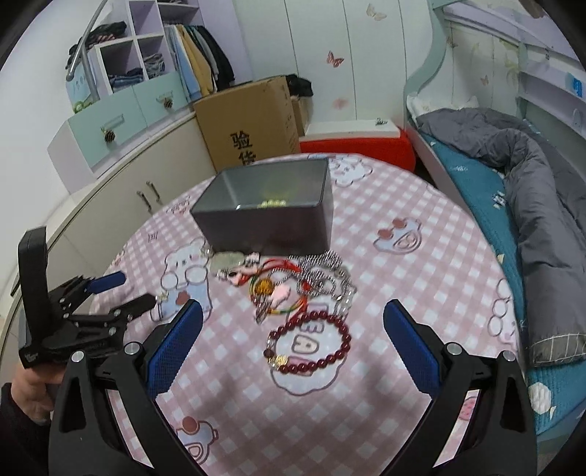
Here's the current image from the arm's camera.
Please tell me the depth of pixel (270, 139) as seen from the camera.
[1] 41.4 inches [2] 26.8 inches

[1] 41.4 inches

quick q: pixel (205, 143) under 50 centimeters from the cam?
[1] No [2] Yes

[1] No

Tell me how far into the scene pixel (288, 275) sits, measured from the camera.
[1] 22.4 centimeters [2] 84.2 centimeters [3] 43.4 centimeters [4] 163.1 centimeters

[1] 22.4 centimeters

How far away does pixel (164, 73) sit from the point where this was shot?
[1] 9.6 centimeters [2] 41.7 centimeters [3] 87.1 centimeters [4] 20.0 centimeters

[3] 87.1 centimeters

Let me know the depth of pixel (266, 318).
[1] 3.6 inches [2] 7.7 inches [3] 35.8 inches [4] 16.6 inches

[2] 7.7 inches

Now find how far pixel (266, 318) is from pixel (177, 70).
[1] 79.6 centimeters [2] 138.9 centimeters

[2] 138.9 centimeters

